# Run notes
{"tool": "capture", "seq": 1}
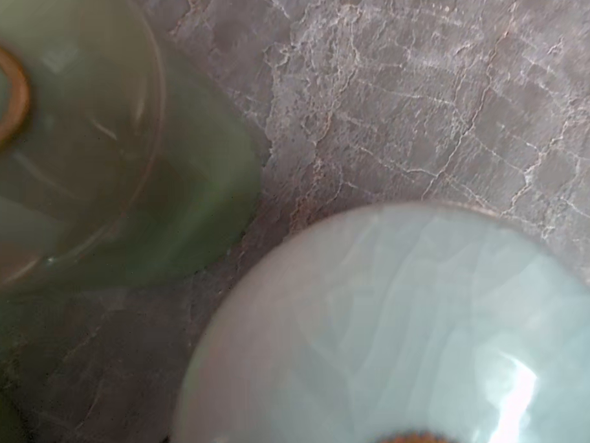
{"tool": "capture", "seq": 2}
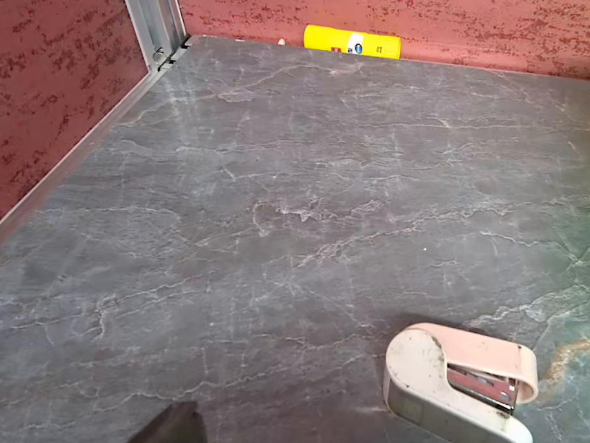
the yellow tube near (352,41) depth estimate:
42.0 centimetres
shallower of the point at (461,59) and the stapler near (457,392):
the stapler near (457,392)
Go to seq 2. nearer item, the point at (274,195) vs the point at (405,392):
the point at (405,392)
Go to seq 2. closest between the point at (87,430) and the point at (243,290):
the point at (87,430)
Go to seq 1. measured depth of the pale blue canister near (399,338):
6.7 centimetres
